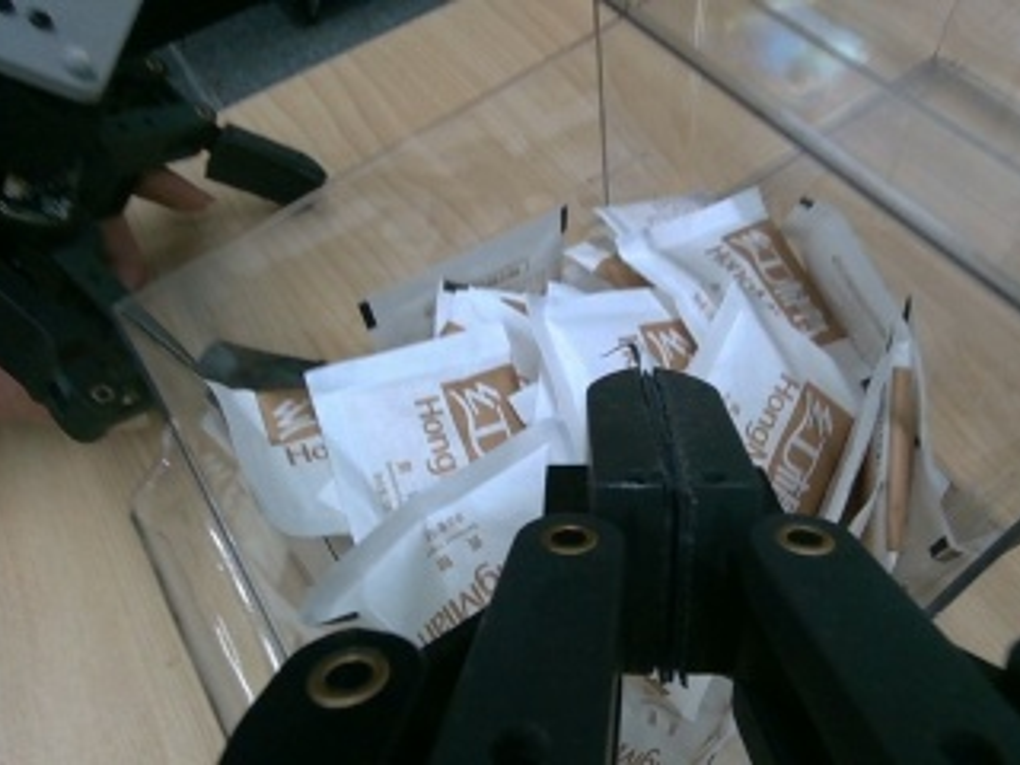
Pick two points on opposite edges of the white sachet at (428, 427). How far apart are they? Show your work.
Physical size ≈ 4.2 cm
Endpoints: (334, 454), (509, 405)
Size in the image = √((509 - 334)² + (454 - 405)²) = 182 px
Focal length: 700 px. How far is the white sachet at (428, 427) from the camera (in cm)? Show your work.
Distance from the camera = focal length × physical size / size in the image = 700 × 4.2 / 182 = 16.2 cm
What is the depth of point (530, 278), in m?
0.21
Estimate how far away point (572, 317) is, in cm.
17.5
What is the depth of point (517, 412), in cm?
16.8
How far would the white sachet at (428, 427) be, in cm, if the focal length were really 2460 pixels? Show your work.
Distance from the camera = focal length × physical size / size in the image = 2460 × 4.2 / 182 = 56.8 cm
